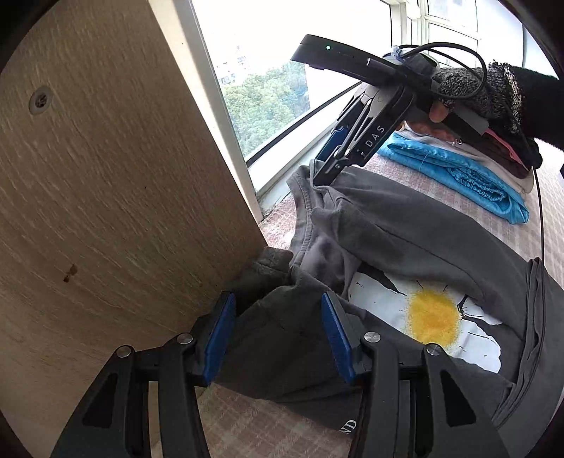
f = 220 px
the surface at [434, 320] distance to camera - 14.4 cm
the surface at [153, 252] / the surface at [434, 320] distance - 21.4 cm
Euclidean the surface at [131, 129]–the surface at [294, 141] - 26.6 cm
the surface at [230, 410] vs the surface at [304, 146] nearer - the surface at [230, 410]
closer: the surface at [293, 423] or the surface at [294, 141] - the surface at [293, 423]
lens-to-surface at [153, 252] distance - 8.8 cm
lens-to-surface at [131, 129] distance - 6.0 cm
